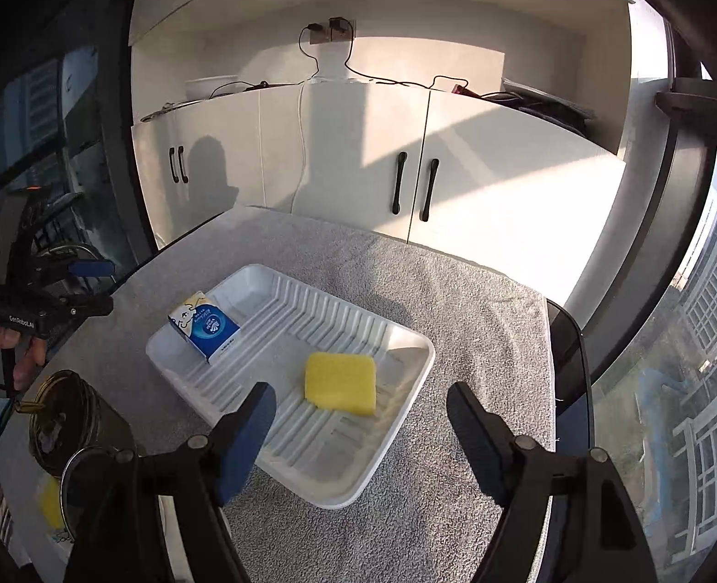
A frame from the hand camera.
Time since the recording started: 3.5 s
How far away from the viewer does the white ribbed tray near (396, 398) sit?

25.5 centimeters

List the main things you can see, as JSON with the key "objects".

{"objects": ["white ribbed tray", "yellow sponge", "blue-and-cream pack", "grey cloth", "white cabinets", "black cabinet handles", "dark jar", "power cables", "gripper"]}

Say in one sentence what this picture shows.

A gripper reaches over a table covered with a grey cloth, where a white tray holds a yellow sponge and a small blue-and-cream pack, with white cabinets behind.

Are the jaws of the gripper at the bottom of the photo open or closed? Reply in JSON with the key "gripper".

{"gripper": "open"}

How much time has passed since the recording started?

3.5 seconds have passed since the recording started.

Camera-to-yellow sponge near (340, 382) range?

24.5 centimeters

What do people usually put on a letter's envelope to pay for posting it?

A postage stamp

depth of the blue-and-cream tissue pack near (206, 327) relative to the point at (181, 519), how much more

23.5 centimeters

